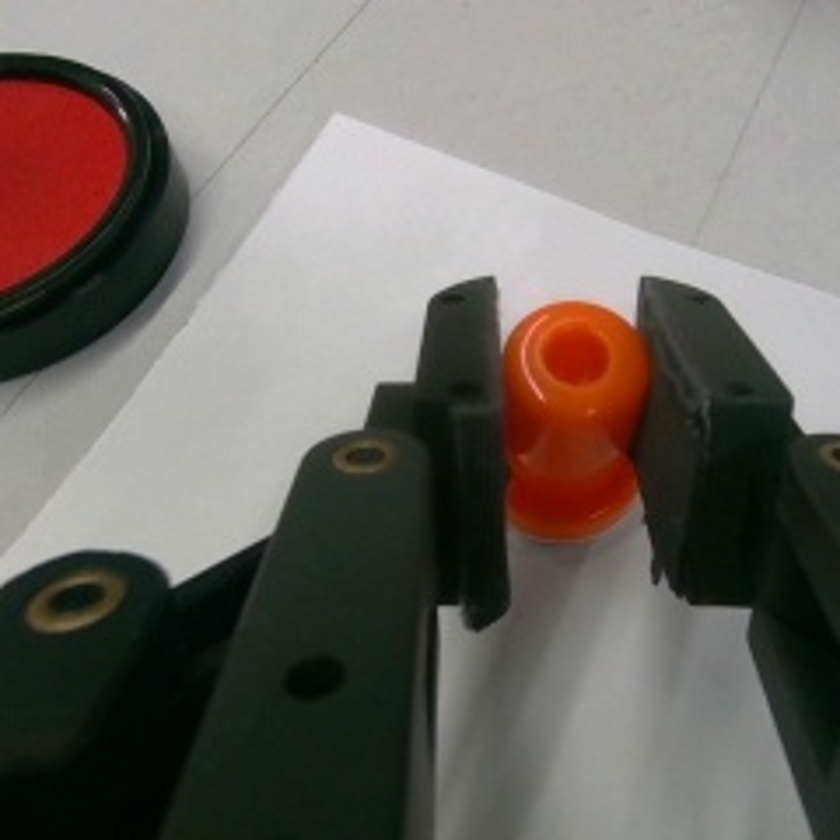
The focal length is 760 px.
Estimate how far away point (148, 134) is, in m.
0.135
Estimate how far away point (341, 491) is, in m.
0.068
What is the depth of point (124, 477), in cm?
11.6
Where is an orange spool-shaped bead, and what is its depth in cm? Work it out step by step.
Position in the image: (572, 351)
Opposite edges: (575, 302), (575, 537)
Apparent size = 537 - 302 = 235 px
Physical size ≈ 3.2 cm
Distance = focal length * physical size / apparent size = 760 * 3.2 / 235 = 10.3 cm
